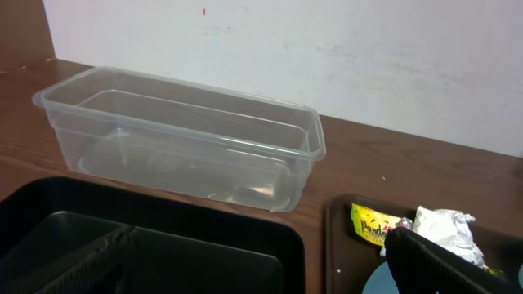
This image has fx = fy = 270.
Right now, the black tray at column 215, row 251 is 7.6 inches from the gripper tips.
